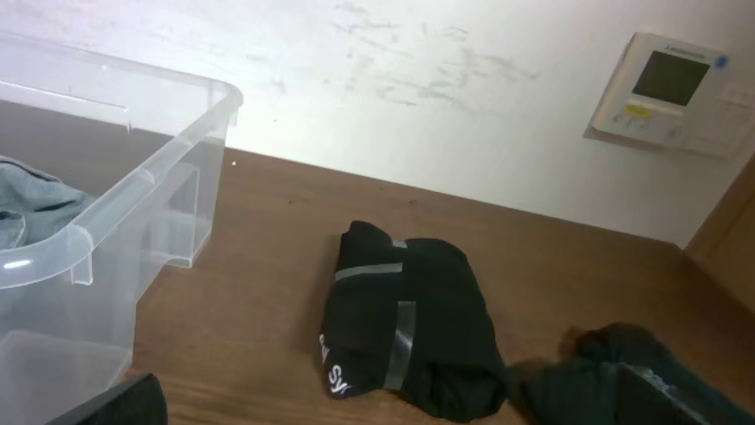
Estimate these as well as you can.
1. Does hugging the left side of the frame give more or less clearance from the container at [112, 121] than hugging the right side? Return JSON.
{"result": "less"}
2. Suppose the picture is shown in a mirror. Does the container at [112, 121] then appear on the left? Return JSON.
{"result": "no"}
